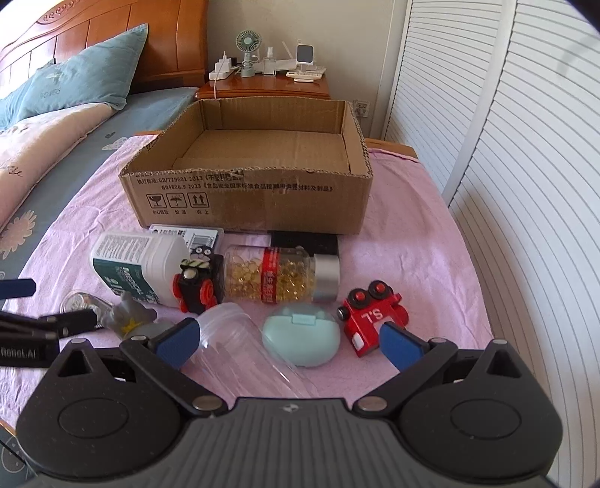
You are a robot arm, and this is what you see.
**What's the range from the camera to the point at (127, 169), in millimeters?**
249 millimeters

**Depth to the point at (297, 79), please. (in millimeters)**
920 millimeters

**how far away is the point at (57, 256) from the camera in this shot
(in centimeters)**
26 centimeters

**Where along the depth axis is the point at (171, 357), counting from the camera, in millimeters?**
95 millimeters

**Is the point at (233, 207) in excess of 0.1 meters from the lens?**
Yes

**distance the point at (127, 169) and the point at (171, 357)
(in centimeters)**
24 centimeters

